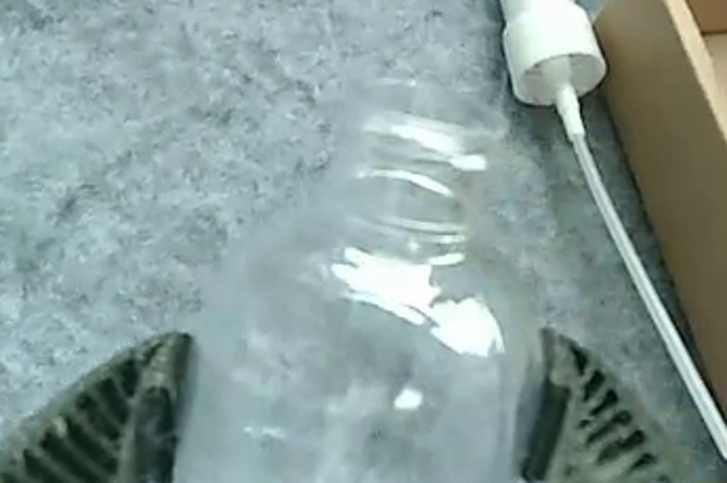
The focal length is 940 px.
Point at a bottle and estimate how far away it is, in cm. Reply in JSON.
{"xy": [364, 383], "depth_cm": 12.8}
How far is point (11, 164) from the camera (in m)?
0.219
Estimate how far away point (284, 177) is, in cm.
22.6
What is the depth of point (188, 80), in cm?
23.5
